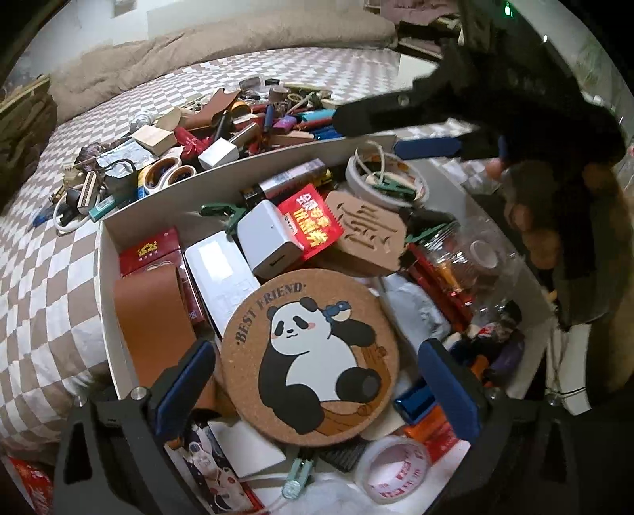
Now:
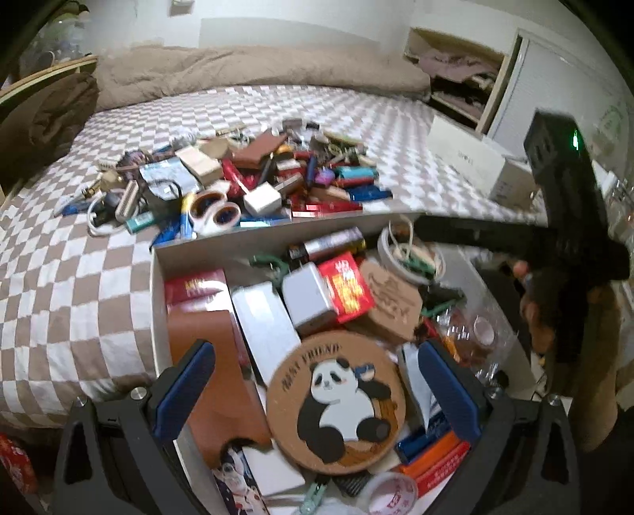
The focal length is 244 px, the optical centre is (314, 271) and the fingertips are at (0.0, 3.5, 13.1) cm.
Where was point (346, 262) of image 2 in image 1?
[309, 195]
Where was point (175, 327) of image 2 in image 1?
[122, 293]
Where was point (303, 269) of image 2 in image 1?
[257, 206]
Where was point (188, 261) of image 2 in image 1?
[138, 226]
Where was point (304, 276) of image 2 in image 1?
[258, 213]
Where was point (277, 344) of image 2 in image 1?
[234, 294]
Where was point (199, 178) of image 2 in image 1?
[152, 150]
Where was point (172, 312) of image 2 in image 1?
[122, 280]
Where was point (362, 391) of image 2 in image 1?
[337, 337]
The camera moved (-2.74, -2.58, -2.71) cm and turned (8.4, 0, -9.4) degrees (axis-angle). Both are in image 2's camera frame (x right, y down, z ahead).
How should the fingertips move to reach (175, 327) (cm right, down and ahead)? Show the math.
Same point in image 1: (122, 293)
Lens distortion: too large to triangulate
Depth ≈ 13.9 cm
Right of the camera ≈ -9.1 cm
Down from the camera ≈ 3.7 cm
From the fingertips = (right, down, depth) − fingertips = (-9.1, 3.7, 13.9) − (0.0, 3.5, 13.1) = (-9.1, 0.2, 0.8) cm
Is that point where the fingertips would close? no
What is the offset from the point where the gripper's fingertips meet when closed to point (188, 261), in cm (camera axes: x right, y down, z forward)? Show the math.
Same point in image 1: (138, 226)
Lens distortion: too large to triangulate
Depth ≈ 18.8 cm
Right of the camera ≈ -10.7 cm
Down from the camera ≈ -0.9 cm
From the fingertips = (right, down, depth) − fingertips = (-10.7, -0.9, 18.8) − (0.0, 3.5, 13.1) = (-10.7, -4.4, 5.7) cm
Is that point where the fingertips would close? no
